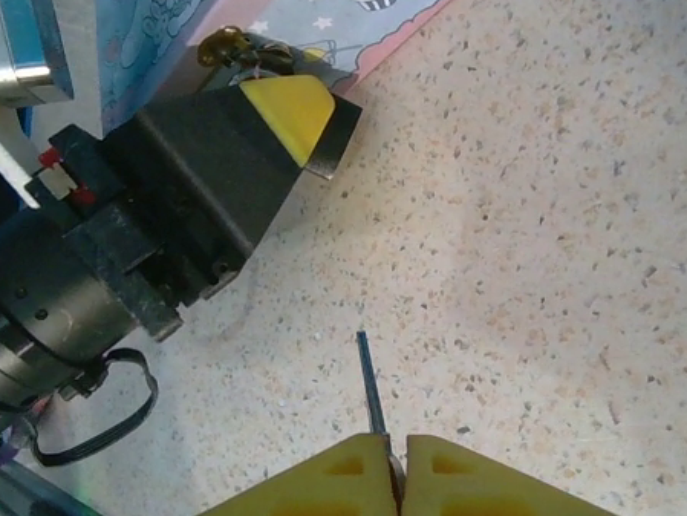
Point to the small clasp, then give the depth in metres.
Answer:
[227, 43], 0.216 metres

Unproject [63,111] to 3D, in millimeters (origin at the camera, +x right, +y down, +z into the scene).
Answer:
(-276, -145, 610)

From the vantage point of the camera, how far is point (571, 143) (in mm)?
177

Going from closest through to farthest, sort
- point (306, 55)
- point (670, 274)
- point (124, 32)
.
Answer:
point (670, 274) → point (306, 55) → point (124, 32)

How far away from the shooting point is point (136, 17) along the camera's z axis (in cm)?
25.8

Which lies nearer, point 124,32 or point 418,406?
point 418,406

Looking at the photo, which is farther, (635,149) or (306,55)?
(306,55)

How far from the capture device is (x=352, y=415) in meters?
0.245

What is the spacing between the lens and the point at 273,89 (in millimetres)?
208

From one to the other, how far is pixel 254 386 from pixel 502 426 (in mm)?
148

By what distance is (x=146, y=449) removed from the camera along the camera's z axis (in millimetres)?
394

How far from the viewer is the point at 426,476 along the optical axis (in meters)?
0.076

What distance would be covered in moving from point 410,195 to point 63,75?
0.129 m

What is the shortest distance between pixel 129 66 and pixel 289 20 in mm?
86

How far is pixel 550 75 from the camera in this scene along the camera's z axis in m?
0.184

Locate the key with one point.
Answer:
(371, 386)

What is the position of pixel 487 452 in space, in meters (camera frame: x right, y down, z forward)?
(0.047, 0.063, 0.192)

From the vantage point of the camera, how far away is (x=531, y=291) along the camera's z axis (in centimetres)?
18.4

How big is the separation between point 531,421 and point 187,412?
23.1 centimetres
